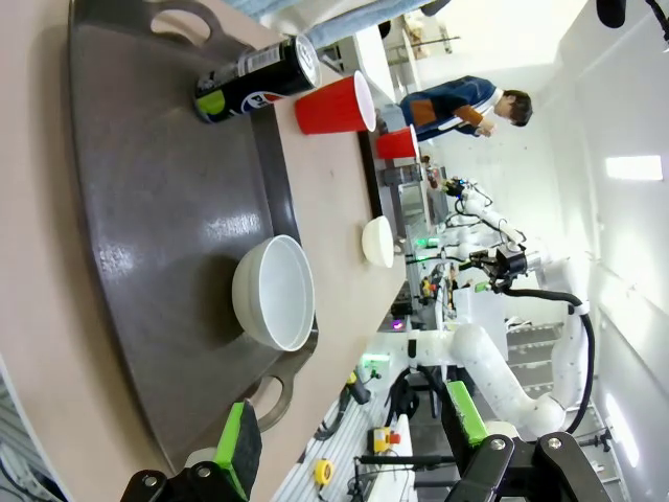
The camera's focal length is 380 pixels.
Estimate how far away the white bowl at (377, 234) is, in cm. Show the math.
Actual span ~ 9.9 cm
Edges: (377, 218), (377, 265)
Span in pixels = 265 - 218 = 47 px
Distance = focal length * actual span / span in pixels = 380 * 9.9 / 47 = 80.0 cm
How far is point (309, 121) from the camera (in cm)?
56.5
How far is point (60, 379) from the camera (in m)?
0.176
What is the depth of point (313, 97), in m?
0.553
